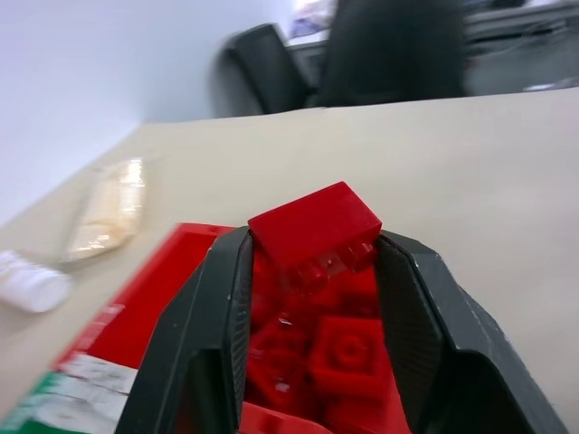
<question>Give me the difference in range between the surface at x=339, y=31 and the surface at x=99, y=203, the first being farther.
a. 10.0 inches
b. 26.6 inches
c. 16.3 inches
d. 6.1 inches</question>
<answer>c</answer>
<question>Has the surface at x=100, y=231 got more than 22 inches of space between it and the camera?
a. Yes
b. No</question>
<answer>b</answer>
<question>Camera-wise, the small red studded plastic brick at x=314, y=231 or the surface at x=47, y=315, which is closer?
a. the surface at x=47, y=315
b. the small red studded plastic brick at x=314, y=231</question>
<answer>b</answer>
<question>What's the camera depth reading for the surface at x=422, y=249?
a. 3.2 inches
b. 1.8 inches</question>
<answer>a</answer>
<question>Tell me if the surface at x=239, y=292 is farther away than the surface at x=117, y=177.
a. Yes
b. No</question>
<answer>b</answer>
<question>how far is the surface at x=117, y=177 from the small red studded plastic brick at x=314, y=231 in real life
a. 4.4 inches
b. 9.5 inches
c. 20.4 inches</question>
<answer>c</answer>
